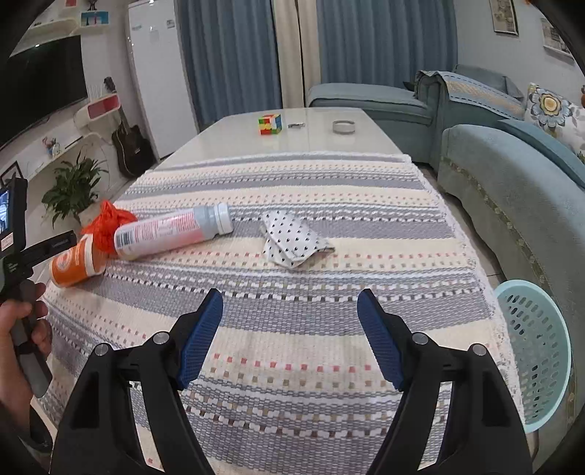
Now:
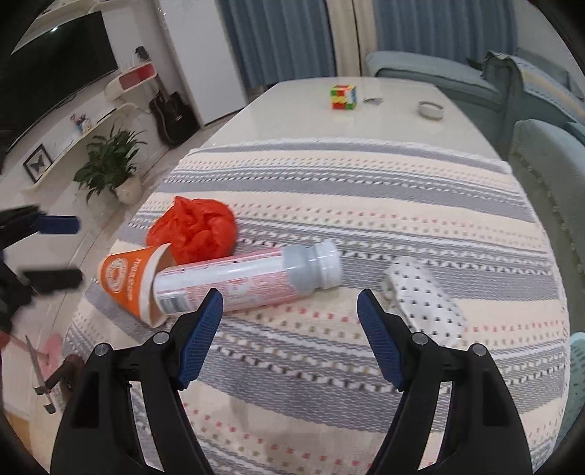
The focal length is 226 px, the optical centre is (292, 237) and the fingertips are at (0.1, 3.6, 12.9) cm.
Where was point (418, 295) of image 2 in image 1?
[283, 227]
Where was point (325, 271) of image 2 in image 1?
[219, 221]
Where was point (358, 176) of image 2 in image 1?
[264, 176]
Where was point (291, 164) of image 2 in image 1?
[218, 174]
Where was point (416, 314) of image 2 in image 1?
[282, 239]
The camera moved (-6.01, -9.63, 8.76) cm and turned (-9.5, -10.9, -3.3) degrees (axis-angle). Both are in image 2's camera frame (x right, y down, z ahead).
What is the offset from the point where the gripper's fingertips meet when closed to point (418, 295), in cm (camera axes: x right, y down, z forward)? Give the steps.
Match in image 1: (283, 227)
Lens distortion: too large to triangulate
Estimated depth: about 15.1 cm
Right of the camera: about 9.7 cm
Down from the camera: about 4.4 cm
Offset = (right, down, depth) - fingertips = (9.7, 4.4, 15.1) - (0.1, 3.6, 12.9) = (9.6, 0.8, 2.2) cm
Would the fingertips close on that exact spot? no
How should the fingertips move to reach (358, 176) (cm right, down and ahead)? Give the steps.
Match in image 1: (264, 176)
Lens distortion: too large to triangulate
Estimated depth: about 30.0 cm
Right of the camera: about 9.3 cm
Down from the camera: about -8.6 cm
Offset = (right, down, depth) - fingertips = (9.3, -8.6, 30.0) - (0.1, 3.6, 12.9) = (9.2, -12.2, 17.1) cm
Would the fingertips close on that exact spot? no
